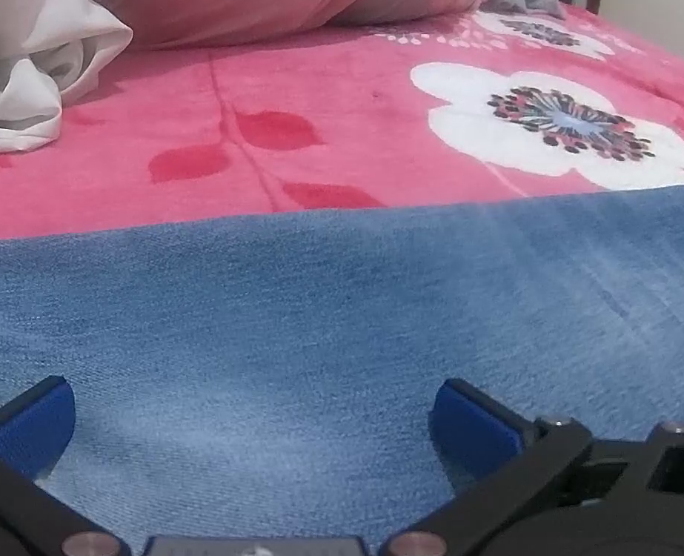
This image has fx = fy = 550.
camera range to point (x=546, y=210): 9.2 inches
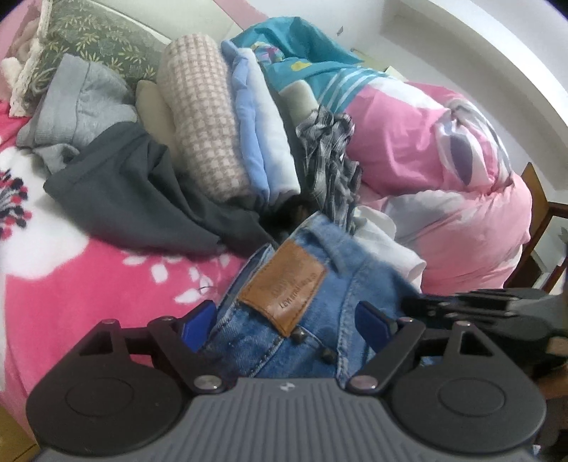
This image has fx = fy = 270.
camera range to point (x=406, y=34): 74.9 inches
